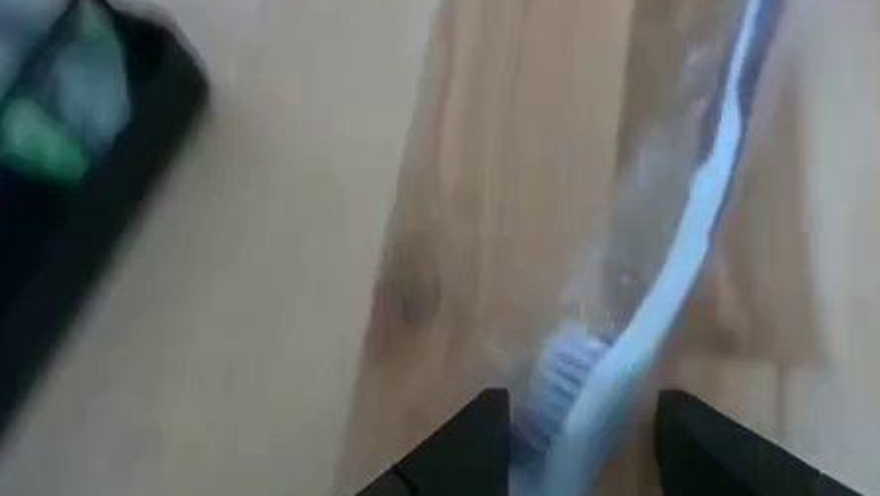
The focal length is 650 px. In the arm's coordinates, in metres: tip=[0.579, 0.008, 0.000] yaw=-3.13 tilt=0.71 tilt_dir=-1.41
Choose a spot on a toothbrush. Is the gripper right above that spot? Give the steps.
Toothbrush: at (680, 262)
Where the gripper would land: (585, 414)
Gap right in the picture ≈ 0.018 m
Gap up in the picture ≈ 0.029 m
Picture right, in the arm's axes = (cos(yaw), sin(yaw)) = (cos(-3.13), sin(-3.13)) = (-1.000, -0.012)
Picture up, in the arm's axes = (-sin(yaw), cos(yaw)) = (0.012, -1.000)
Move = gap right × picture right + gap up × picture up = 0.018 × (-1.000, -0.012) + 0.029 × (0.012, -1.000) = (-0.018, -0.029) m
New position = tip + move = (0.579, 0.008) + (-0.018, -0.029) = (0.561, -0.021) m
Length of the move = √((-0.018)² + (-0.029)²) = 0.034 m
Lined up (within 0.02 m)? 0.034 ≥ 0.02, so no
